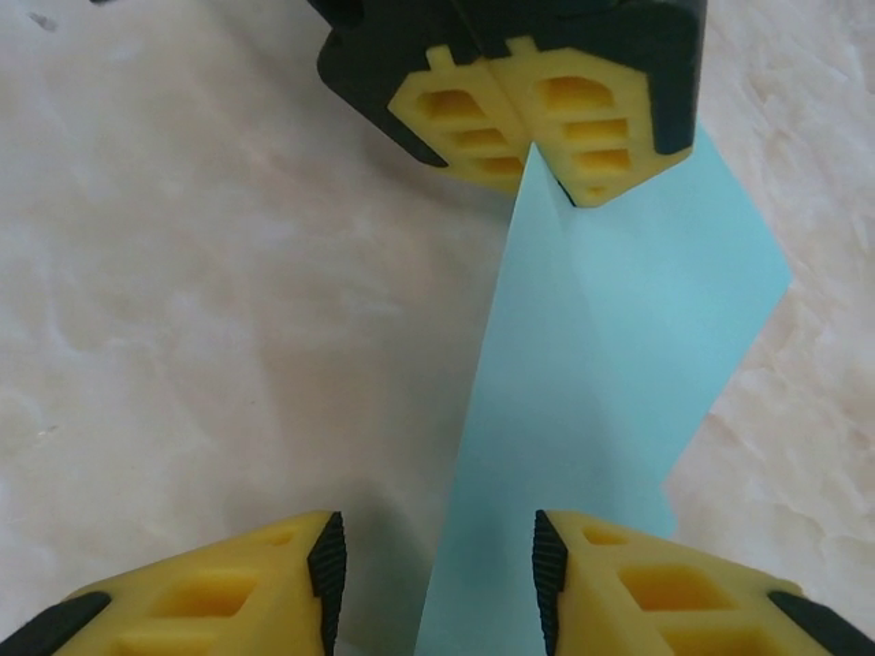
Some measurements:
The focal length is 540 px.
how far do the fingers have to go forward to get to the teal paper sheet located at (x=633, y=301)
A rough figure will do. 6 cm forward.
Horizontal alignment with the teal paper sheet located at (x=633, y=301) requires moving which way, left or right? Should be right.
